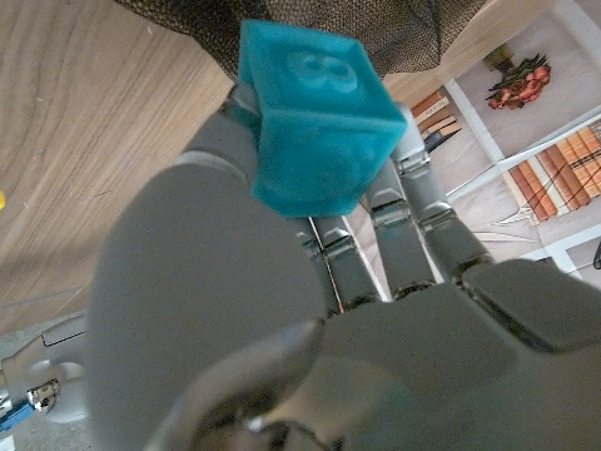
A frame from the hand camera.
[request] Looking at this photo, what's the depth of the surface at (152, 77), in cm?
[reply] 23.8 centimeters
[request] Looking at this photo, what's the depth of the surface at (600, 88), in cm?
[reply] 43.8 centimeters
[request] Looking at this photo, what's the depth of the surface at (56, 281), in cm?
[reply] 52.3 centimeters
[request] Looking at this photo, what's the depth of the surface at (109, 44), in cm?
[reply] 20.0 centimeters
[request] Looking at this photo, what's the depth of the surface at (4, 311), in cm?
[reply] 52.6 centimeters
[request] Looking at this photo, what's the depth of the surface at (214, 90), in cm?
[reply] 28.5 centimeters
